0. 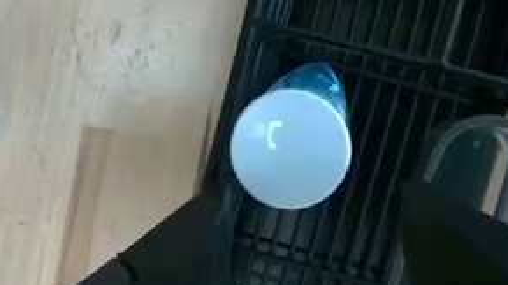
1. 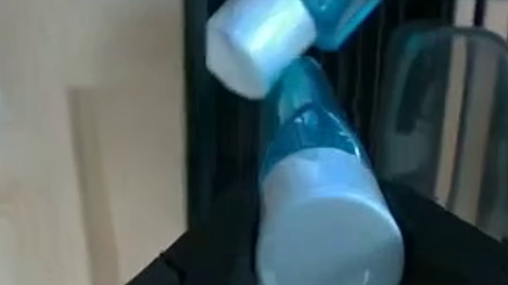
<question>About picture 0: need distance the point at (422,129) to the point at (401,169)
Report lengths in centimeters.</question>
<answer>Approximately 1.6 cm</answer>
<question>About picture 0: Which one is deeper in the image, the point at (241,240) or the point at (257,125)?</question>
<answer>The point at (241,240)</answer>
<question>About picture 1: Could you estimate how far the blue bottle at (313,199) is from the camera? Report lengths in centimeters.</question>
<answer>Approximately 7.9 cm</answer>
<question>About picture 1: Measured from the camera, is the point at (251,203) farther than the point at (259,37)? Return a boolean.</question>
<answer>False</answer>
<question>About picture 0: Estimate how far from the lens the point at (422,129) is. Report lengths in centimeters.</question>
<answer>Approximately 20.0 cm</answer>
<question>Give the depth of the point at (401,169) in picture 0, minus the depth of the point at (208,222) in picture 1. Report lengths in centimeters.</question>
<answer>11.5 cm</answer>
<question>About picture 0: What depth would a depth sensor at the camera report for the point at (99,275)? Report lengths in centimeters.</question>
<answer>Approximately 7.1 cm</answer>
